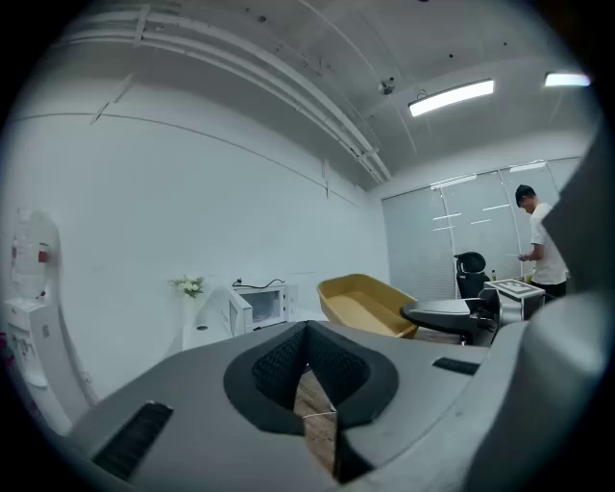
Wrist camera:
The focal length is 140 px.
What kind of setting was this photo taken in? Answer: It was taken indoors, in a white-walled room with ceiling lights that looks like an office or lab.
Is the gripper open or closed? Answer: I can't tell for sure whether the gripper is open or closed from this view.
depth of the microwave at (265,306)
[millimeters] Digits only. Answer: 915
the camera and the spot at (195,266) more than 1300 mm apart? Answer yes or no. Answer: No.
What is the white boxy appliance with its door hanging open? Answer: It is a microwave.
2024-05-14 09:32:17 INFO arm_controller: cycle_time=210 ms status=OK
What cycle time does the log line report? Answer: 210 ms
